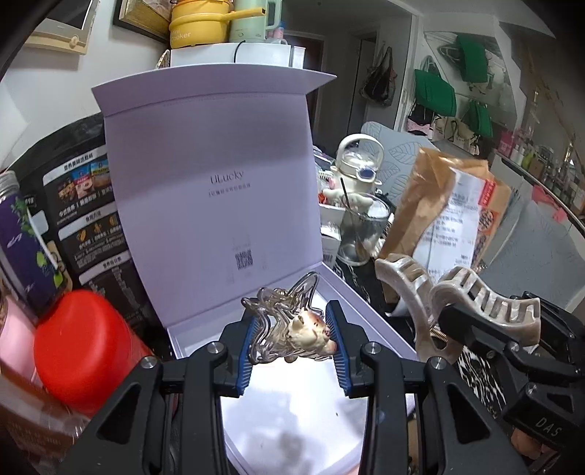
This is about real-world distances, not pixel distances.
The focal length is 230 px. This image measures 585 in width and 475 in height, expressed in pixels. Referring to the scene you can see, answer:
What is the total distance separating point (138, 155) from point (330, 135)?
3481 mm

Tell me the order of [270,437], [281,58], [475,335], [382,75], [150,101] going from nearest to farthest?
[475,335]
[150,101]
[270,437]
[281,58]
[382,75]

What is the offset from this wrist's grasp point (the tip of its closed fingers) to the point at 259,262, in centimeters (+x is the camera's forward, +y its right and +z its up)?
(12.5, -3.6, 1.7)

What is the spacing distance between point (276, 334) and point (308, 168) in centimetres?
21.2

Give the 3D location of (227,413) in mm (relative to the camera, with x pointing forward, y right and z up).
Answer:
(192, -71, -185)

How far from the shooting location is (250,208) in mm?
231

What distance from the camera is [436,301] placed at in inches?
4.25

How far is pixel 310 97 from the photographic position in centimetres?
311.2

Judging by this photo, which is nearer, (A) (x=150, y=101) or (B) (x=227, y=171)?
(A) (x=150, y=101)

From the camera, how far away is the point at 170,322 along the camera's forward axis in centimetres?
20.9

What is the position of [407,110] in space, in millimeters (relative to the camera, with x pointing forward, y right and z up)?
(1422, 959, 1127)

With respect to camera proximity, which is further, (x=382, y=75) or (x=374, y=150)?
(x=382, y=75)

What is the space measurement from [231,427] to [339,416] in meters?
0.123

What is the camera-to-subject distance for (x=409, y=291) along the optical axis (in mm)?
128

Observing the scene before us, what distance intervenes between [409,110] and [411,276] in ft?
6.375

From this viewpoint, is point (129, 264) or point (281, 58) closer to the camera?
point (129, 264)

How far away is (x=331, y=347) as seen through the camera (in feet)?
0.275

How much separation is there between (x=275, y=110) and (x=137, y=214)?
17.7 cm

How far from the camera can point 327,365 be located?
250 millimetres

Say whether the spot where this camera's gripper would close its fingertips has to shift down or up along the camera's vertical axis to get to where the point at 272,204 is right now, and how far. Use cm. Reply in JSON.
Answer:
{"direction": "up", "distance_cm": 8.2}

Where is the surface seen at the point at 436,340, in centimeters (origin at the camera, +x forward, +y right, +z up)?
(11.6, 9.5, -6.1)

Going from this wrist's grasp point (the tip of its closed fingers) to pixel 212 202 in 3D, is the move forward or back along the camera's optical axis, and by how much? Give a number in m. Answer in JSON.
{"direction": "forward", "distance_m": 0.075}

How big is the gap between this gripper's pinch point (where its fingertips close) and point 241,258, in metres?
0.124

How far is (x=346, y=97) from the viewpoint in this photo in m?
2.548

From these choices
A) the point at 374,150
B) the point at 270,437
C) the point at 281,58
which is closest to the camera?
the point at 270,437

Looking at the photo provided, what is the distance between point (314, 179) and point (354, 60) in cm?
316.5

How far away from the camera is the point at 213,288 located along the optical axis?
0.756ft
